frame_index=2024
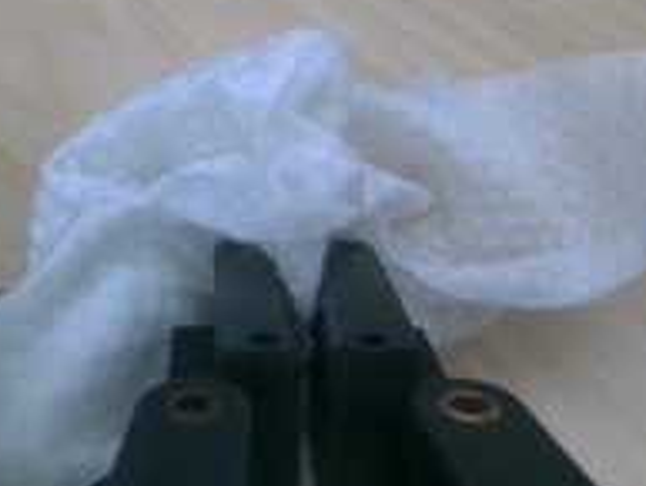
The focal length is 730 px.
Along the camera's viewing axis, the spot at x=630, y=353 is 12.4 centimetres out.
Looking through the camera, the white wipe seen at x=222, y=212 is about 8.8 centimetres away.
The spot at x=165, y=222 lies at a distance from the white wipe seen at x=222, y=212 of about 0.8 centimetres.
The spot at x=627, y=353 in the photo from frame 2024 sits 12.4 centimetres from the camera.
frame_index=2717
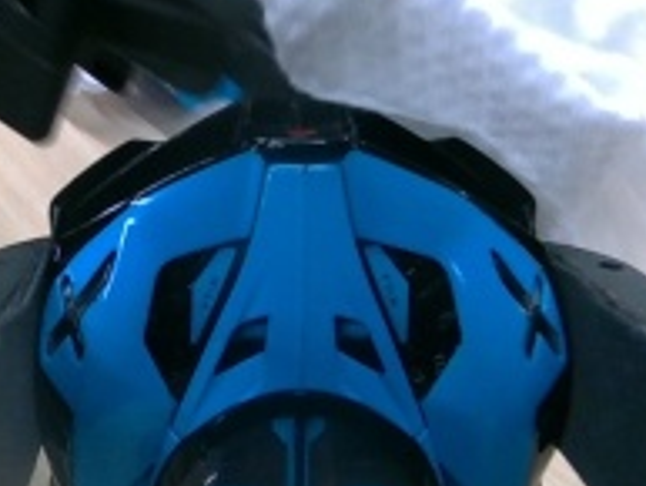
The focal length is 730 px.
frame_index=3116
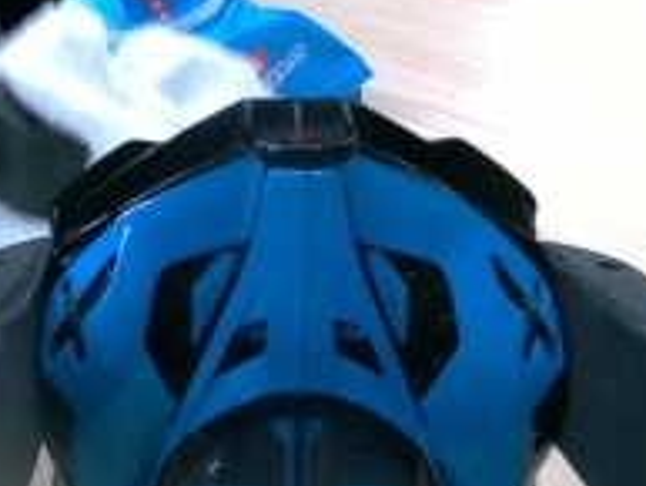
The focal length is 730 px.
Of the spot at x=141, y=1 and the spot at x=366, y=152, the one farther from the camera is the spot at x=141, y=1.
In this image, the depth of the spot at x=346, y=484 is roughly 7.3 centimetres.
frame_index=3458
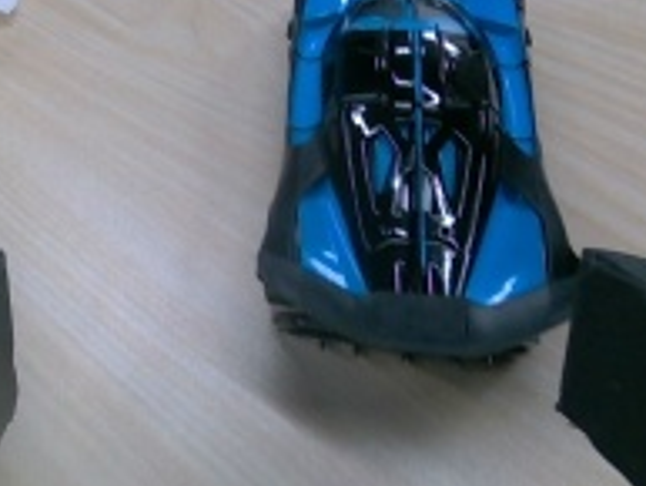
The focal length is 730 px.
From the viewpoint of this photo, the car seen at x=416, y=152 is 17.2 centimetres away.
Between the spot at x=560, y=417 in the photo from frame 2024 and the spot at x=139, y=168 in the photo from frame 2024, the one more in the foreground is the spot at x=139, y=168 in the photo from frame 2024.
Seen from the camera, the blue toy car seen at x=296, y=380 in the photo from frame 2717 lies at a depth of 7.1 centimetres.
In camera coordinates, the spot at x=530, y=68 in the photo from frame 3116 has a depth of 40.4 centimetres.
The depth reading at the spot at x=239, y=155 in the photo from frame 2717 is 7.8 centimetres.
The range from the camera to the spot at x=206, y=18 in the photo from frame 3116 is 35.5 centimetres.
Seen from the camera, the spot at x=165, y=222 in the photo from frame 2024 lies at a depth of 8.9 centimetres.
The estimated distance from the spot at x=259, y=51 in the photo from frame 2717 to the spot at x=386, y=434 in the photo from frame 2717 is 6.0 centimetres.
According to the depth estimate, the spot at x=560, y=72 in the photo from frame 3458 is 23.2 centimetres from the camera.
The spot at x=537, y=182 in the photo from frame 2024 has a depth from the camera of 10.2 centimetres.
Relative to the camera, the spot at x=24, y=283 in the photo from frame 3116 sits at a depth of 7.5 centimetres.
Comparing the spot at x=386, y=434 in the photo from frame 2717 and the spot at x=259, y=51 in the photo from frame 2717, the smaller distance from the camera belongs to the spot at x=386, y=434 in the photo from frame 2717.
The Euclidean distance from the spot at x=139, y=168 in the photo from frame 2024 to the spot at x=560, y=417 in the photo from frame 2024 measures 7.7 centimetres.
